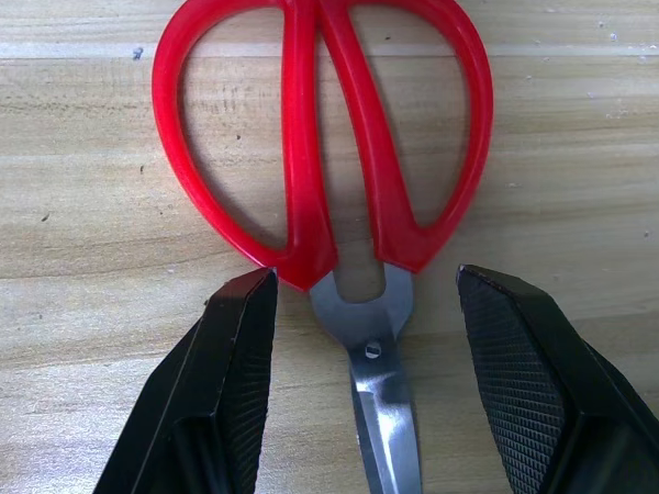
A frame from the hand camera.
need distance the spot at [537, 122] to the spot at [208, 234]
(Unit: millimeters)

approx. 102 mm

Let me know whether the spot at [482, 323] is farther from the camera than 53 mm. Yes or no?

yes

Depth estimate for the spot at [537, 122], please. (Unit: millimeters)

approx. 129 mm

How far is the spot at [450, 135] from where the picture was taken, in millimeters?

approx. 124 mm

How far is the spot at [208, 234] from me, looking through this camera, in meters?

approx. 0.115 m

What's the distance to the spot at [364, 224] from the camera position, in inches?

approx. 4.7 in

